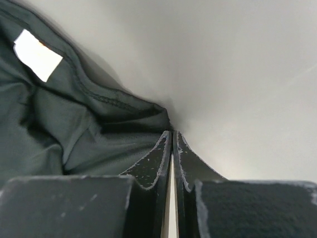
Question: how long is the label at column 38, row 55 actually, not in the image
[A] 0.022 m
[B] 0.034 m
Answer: B

